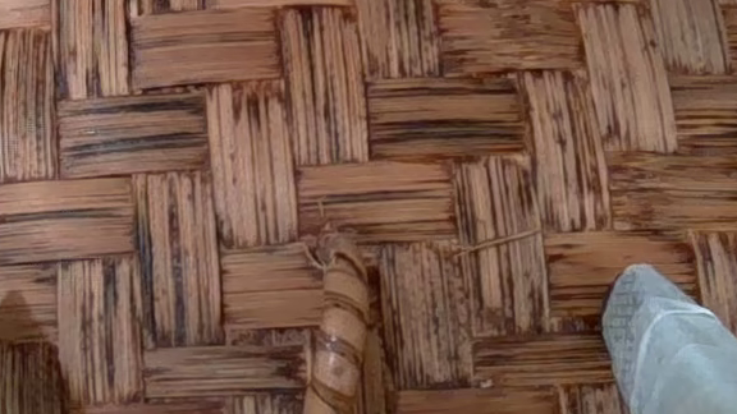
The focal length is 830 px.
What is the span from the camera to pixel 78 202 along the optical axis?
129mm

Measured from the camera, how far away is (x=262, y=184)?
13.2 cm

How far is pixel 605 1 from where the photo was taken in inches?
5.83

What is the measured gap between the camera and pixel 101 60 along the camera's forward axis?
0.135 m

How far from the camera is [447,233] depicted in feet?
0.438

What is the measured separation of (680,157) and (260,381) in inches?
2.98

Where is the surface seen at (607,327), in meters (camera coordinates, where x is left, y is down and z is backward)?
(-0.035, 0.019, -0.131)

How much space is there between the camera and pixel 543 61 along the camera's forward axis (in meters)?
0.143

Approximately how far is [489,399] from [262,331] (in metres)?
0.036

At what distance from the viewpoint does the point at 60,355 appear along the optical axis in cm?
12.4

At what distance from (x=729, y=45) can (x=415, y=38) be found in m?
0.052

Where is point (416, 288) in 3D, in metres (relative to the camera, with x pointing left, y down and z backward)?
(-0.007, 0.013, -0.131)

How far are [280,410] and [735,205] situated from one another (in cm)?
7.9

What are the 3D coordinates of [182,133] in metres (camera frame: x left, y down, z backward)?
(0.030, -0.012, -0.133)

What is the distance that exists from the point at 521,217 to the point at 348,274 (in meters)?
0.029

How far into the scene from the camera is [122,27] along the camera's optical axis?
136 mm

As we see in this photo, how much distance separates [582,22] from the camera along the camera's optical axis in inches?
5.76

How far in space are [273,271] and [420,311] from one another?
0.077 feet
